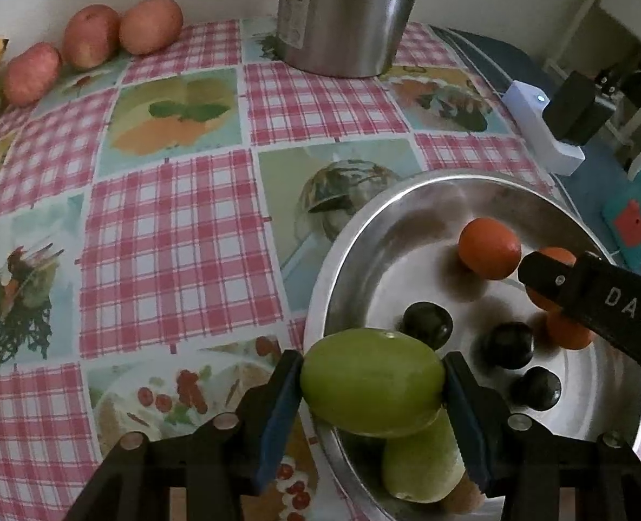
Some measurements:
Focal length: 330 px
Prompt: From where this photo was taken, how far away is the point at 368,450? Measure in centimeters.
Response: Approximately 13 centimeters.

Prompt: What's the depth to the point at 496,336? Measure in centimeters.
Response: Approximately 16 centimeters.

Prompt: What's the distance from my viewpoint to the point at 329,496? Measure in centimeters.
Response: Approximately 13 centimeters.

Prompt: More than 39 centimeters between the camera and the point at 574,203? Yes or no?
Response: No.

